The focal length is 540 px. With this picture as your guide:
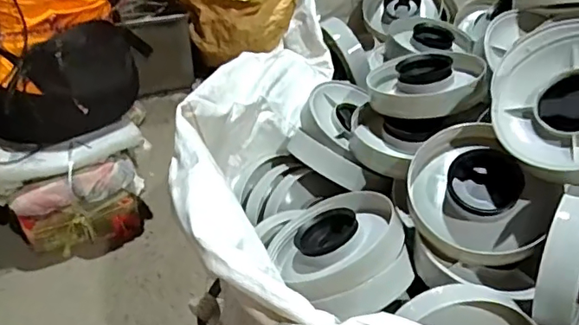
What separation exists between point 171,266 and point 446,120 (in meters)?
0.763

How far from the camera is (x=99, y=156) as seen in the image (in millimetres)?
1265

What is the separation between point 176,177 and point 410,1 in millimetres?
728

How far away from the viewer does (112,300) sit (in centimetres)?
118.6

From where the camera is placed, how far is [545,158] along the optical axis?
20.46 inches

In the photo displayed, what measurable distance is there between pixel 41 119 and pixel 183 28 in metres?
0.763

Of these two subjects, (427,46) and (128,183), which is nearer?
(427,46)

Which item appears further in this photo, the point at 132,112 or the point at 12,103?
the point at 132,112

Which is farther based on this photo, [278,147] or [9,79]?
[9,79]

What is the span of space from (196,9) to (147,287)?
1.007 meters

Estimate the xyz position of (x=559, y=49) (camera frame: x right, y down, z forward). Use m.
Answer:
(0.287, -0.120, 0.567)

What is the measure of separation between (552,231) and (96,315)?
0.971 m

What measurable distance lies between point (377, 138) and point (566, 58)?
244 mm

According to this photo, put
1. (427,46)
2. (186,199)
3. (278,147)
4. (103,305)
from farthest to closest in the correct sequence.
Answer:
(103,305) → (427,46) → (278,147) → (186,199)

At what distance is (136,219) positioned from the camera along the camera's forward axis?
1380 millimetres

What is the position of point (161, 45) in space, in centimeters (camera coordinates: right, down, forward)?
(-43.7, -40.0, 184.7)

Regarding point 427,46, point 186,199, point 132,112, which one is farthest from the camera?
point 132,112

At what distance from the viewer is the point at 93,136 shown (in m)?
1.340

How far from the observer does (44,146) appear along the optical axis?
1283 millimetres

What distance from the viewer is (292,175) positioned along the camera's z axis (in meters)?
0.752

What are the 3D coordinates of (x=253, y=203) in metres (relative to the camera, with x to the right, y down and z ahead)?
(-0.051, 0.057, 0.754)

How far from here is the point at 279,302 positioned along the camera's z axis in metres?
0.450

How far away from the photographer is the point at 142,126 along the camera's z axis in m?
1.815
